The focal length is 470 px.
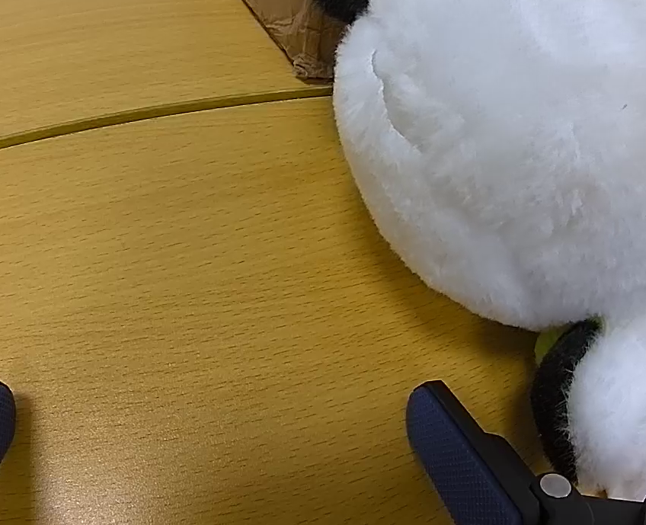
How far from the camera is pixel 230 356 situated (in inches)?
4.77

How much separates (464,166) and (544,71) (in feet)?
0.083

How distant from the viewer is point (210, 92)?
0.599 ft

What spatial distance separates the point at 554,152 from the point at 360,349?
0.077 meters

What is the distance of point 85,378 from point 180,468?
3.5cm

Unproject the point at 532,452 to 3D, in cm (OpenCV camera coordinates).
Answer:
(6.5, 5.6, 12.2)

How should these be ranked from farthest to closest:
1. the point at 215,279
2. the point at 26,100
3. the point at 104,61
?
the point at 104,61 → the point at 26,100 → the point at 215,279

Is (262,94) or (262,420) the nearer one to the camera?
(262,420)

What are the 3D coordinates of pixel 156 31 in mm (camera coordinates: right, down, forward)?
(-80, -119, 207)

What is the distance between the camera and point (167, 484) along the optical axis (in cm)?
9.8

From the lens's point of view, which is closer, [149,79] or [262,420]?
[262,420]

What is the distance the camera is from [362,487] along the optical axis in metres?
0.109

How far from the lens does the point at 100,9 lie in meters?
0.215

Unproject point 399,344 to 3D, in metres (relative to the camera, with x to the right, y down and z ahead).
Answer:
(0.023, 0.024, 0.134)

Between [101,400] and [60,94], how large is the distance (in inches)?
5.37

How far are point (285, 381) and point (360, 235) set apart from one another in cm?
5.7

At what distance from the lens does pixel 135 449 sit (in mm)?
101

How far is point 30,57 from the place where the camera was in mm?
180

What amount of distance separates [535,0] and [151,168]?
13.1 centimetres

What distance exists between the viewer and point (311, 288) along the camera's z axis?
0.455 ft

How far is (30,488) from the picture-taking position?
88mm

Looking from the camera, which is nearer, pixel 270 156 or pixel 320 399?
pixel 320 399

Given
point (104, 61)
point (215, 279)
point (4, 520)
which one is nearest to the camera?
point (4, 520)
